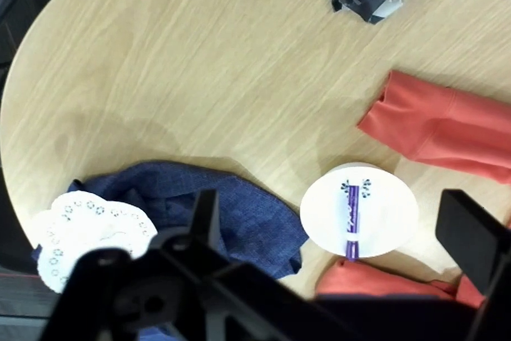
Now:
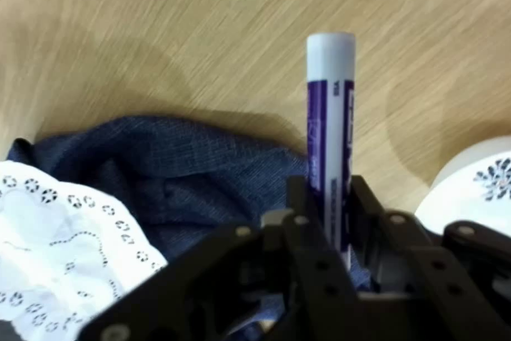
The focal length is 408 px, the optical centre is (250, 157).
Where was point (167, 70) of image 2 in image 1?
[165, 135]
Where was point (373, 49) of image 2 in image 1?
[274, 121]
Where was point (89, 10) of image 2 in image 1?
[121, 105]
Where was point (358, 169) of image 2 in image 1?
[278, 186]
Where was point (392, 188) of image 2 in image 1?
[298, 196]
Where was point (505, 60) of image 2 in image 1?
[340, 125]
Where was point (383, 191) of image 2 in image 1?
[293, 197]
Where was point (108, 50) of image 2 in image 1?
[131, 126]
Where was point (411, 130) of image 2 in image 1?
[302, 162]
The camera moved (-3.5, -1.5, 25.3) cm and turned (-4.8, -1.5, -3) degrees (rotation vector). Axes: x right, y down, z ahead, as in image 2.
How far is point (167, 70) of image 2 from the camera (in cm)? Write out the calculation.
In image 1: (165, 135)
Lens distortion: small
Corrected for the turn = (165, 135) rotated by (4.8, 1.5, 3) degrees = (178, 97)
Parallax in y = 97 − 70 = 27 px
Pixels from centre = 97 − 157 = -60 px
Depth = (focal length × move down − pixels from centre × move ahead) / parallax = (408 × (-1.5) − (-60) × 25.3) / 27 = (-612 − (-1518)) / 27 = 906 / 27 = 33.6 cm
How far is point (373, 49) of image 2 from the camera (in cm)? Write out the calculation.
In image 1: (274, 121)
Lens distortion: small
Corrected for the turn = (274, 121) rotated by (4.8, 1.5, 3) degrees = (288, 88)
Parallax in x = 288 − 373 = -85 px
Pixels from centre = 288 − 250 = 38 px
Depth = (focal length × move right − pixels from centre × move ahead) / parallax = (408 × (-3.5) − 38 × 25.3) / (-85) = (-1428 − 961.4) / (-85) = -2389.4 / (-85) = 28.1 cm
